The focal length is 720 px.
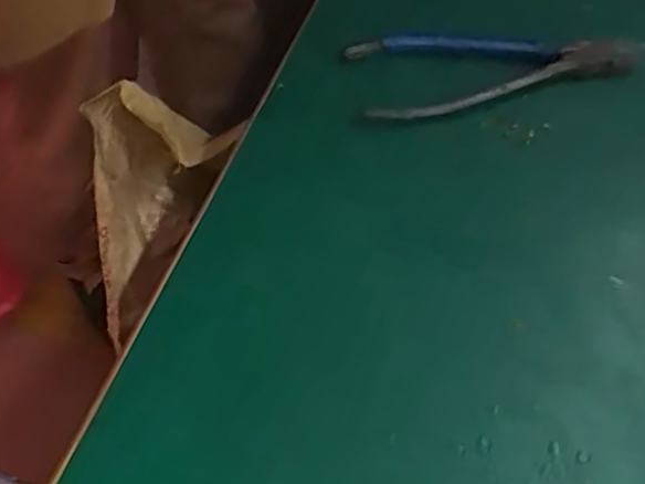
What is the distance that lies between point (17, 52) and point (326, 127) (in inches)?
13.32

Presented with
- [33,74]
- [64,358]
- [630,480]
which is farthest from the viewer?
[64,358]

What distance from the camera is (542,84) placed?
35.5 cm

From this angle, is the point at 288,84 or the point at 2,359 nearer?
the point at 288,84

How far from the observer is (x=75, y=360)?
1123mm

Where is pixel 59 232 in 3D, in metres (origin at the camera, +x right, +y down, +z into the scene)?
(-0.354, -0.013, 0.951)

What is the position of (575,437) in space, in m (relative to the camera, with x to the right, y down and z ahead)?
(0.090, 0.069, 0.259)

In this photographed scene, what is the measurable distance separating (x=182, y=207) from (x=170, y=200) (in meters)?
0.013

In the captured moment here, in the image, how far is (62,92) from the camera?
68.4 cm

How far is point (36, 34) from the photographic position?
541mm

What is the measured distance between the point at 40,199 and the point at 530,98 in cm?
72.5

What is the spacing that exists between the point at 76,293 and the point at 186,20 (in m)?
0.504

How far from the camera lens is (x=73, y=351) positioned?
3.661 feet

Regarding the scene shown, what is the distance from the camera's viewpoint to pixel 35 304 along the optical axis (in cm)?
109.5

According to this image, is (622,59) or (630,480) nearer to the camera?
(630,480)

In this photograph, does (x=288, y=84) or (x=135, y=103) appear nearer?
(x=288, y=84)

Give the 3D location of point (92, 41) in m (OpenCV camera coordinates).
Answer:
(-0.205, -0.178, 0.630)

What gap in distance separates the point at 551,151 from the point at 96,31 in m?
0.437

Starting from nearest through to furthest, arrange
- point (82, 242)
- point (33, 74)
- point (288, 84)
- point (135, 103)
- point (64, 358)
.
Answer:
1. point (288, 84)
2. point (135, 103)
3. point (33, 74)
4. point (82, 242)
5. point (64, 358)

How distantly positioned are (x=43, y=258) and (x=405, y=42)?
0.789m

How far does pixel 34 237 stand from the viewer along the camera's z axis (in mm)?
987

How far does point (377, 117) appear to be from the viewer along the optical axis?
334 millimetres

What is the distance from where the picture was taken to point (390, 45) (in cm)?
37.1
